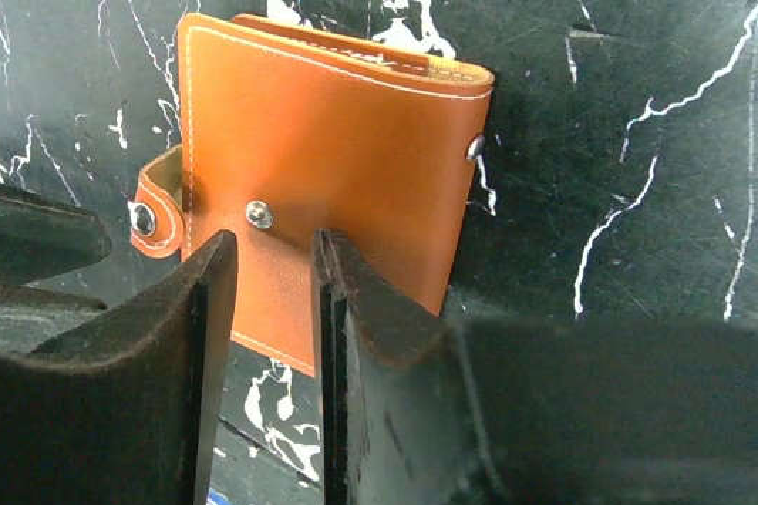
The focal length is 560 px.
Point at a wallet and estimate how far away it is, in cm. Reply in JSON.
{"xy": [317, 128], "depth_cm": 13.1}
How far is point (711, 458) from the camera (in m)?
0.03
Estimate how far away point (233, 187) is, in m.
0.15
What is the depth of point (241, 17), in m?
0.15
